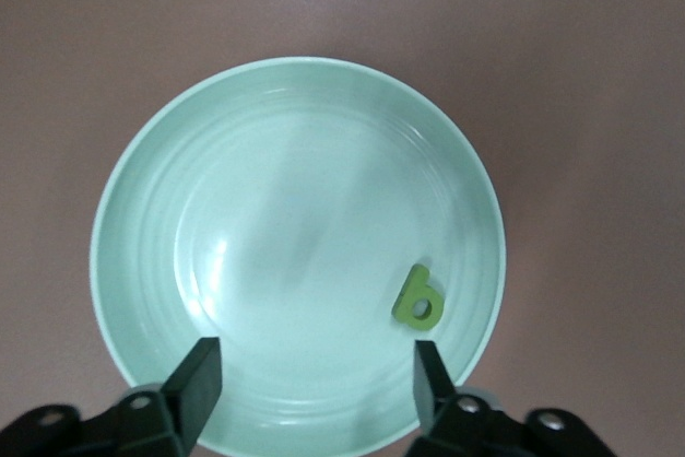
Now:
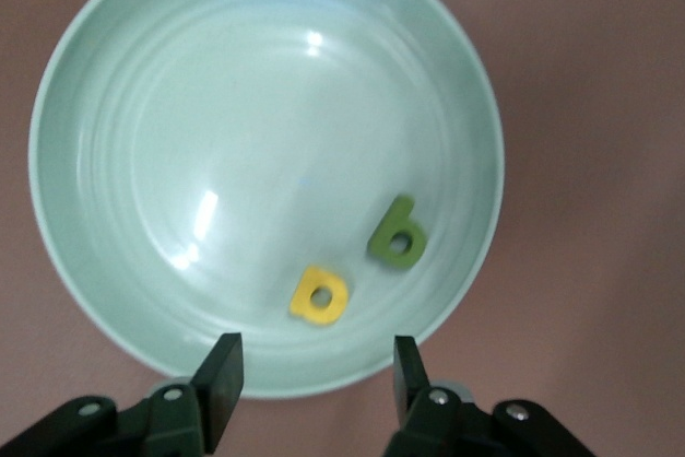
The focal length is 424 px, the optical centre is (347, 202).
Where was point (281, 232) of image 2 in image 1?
[315, 309]
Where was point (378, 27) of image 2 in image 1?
[383, 125]
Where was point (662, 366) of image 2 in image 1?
[660, 385]
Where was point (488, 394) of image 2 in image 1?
hidden
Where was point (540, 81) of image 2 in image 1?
[526, 150]
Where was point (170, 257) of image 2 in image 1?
hidden
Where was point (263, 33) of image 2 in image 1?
[283, 139]
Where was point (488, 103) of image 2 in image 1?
[486, 182]
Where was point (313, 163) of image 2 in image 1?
[337, 246]
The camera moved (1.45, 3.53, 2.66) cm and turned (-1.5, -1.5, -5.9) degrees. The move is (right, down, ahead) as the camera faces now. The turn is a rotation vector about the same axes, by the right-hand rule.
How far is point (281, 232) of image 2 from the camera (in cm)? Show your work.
Same point in image 1: (315, 309)
Lens distortion: small
Corrected for the turn = (315, 309) rotated by (1.5, 1.5, 5.9) degrees = (316, 294)
Shift in y = 294 − 232 = 62 px
Pixels from centre = 294 − 202 = 92 px
Depth = (focal length × move down − pixels from centre × move ahead) / shift = (424 × 3.53 − 92 × 2.66) / 62 = (1496.72 − 244.72) / 62 = 1252 / 62 = 20.2 cm
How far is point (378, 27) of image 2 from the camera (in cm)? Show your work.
Same point in image 1: (383, 125)
Lens distortion: small
Corrected for the turn = (383, 125) rotated by (1.5, 1.5, 5.9) degrees = (403, 118)
Shift in y = 118 − 27 = 91 px
Pixels from centre = 118 − 202 = -84 px
Depth = (focal length × move down − pixels from centre × move ahead) / shift = (424 × 3.53 − (-84) × 2.66) / 91 = (1496.72 − (-223.44)) / 91 = 1720.16 / 91 = 18.9 cm
